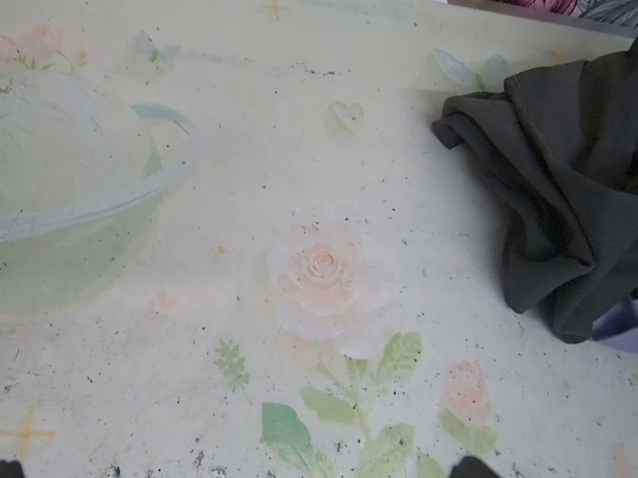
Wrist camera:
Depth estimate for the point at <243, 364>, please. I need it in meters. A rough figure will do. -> 0.33
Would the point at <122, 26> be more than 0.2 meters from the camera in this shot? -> yes
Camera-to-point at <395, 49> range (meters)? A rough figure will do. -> 0.52
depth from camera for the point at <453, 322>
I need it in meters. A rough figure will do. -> 0.42
